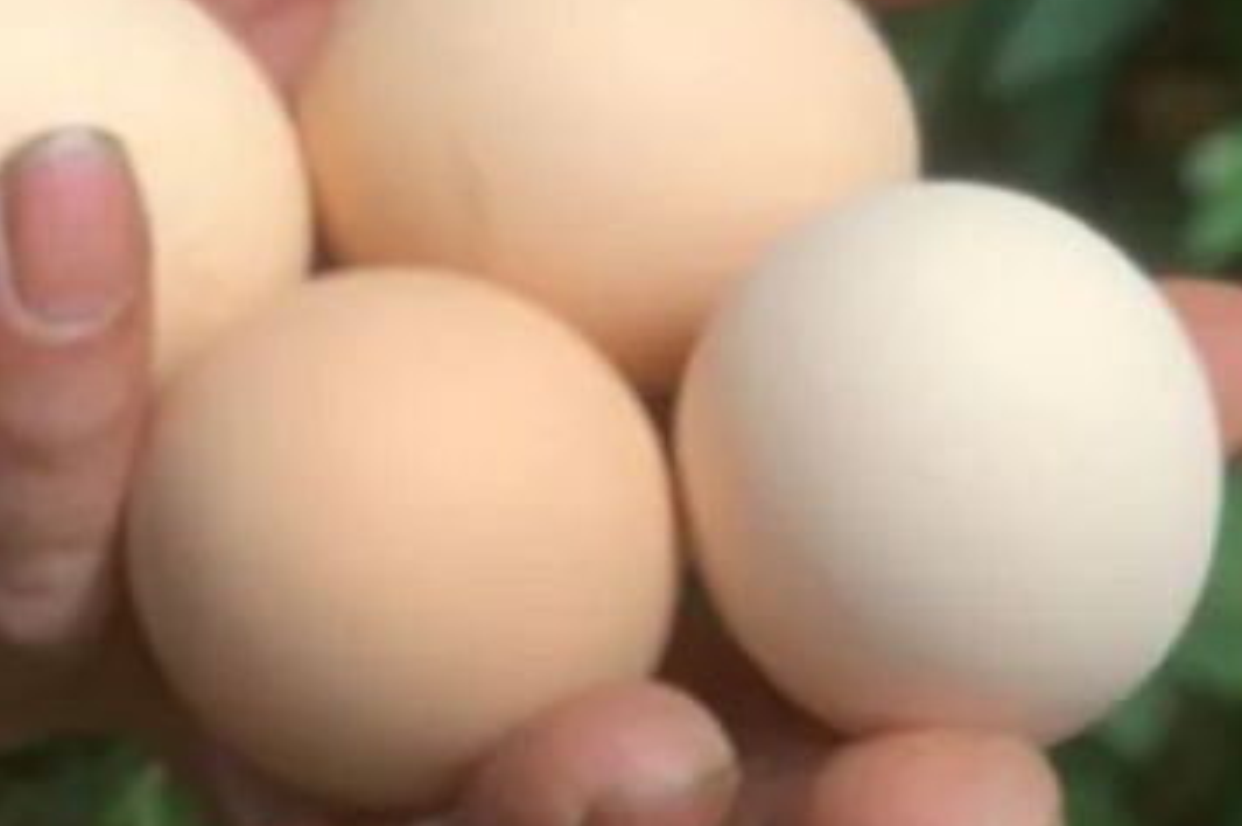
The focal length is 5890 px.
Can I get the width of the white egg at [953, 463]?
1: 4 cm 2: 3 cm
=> 1
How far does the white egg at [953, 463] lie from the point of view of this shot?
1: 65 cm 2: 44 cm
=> 2
